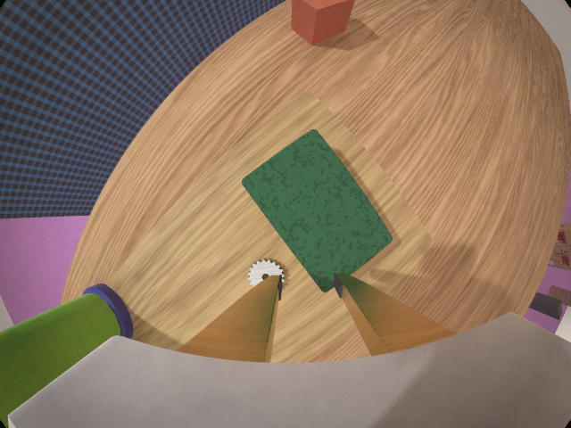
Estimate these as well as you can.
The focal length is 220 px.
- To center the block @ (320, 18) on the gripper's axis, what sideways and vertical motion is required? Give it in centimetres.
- 2.0 cm to the right and 24.2 cm up
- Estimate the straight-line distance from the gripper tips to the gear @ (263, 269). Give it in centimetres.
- 6.9 cm
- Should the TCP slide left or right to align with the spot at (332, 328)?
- right
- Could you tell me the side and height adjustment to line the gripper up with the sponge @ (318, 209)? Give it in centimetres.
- 0.9 cm to the right and 4.6 cm up
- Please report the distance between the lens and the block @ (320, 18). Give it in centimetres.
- 15.8 cm
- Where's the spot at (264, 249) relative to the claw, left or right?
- left
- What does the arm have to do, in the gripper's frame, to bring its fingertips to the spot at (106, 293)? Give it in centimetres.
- 23.7 cm to the left, 5.7 cm down and 4.7 cm forward
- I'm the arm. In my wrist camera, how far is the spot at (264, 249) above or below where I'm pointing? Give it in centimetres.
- 0.7 cm up
